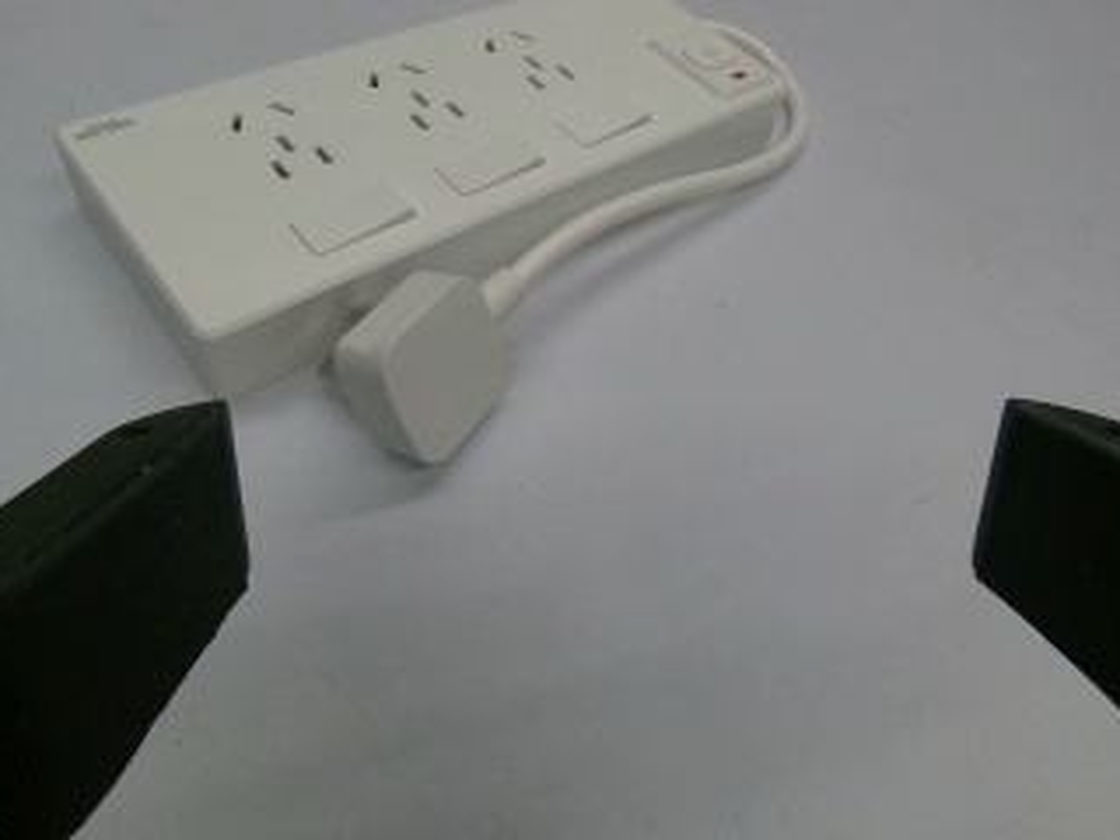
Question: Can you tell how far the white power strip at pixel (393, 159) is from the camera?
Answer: Roughly 21.0 cm

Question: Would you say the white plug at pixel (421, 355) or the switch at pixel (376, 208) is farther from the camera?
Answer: The switch

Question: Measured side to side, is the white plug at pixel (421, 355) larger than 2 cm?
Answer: Yes

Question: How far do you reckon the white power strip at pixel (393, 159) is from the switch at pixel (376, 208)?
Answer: Roughly 2.2 cm

